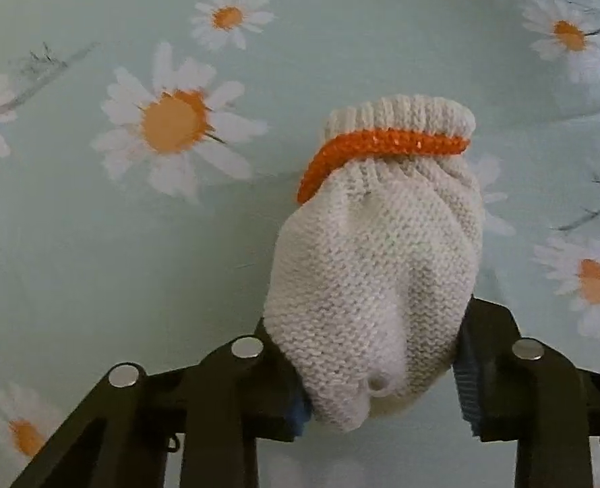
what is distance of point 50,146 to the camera 13.9 centimeters
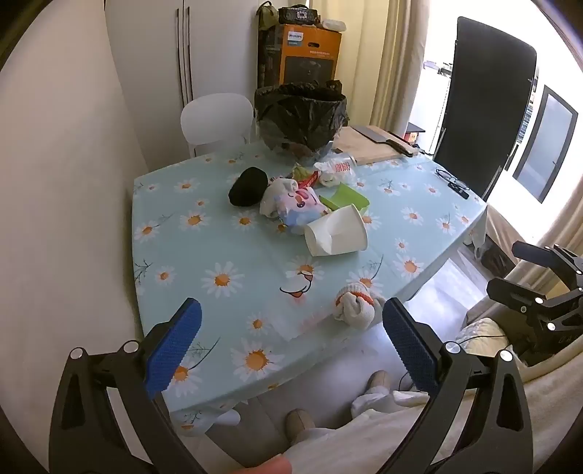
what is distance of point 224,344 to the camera 26.4 centimeters
